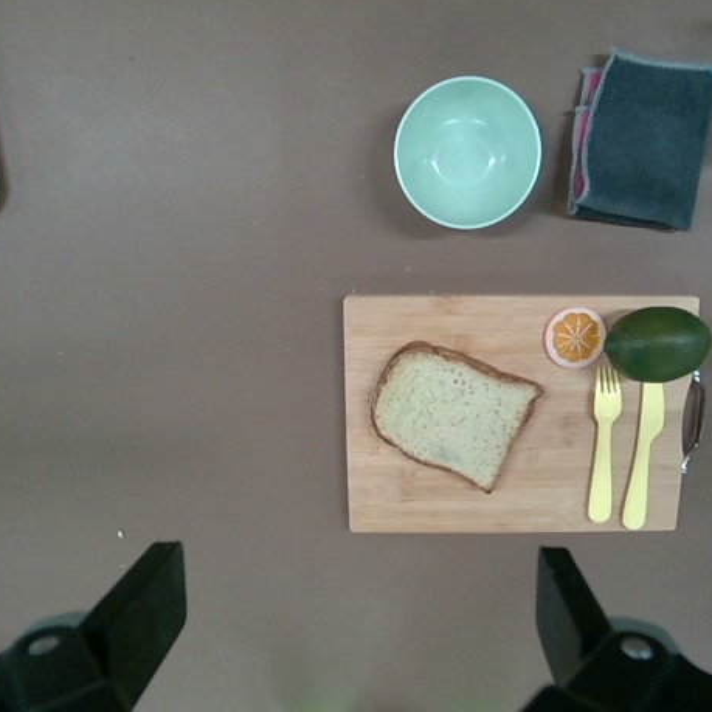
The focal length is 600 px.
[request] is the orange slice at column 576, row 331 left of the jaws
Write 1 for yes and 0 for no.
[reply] 0
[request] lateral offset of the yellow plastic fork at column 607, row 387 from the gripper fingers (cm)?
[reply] 20.3 cm right
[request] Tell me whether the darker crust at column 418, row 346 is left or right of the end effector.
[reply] right
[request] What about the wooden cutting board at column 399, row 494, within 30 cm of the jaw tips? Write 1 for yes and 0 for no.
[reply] 0
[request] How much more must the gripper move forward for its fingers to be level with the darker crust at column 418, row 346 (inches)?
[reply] 15.5 in
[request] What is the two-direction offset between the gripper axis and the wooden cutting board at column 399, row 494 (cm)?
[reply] 0.9 cm right, then 14.0 cm down
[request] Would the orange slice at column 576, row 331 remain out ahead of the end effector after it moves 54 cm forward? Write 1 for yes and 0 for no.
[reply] 0
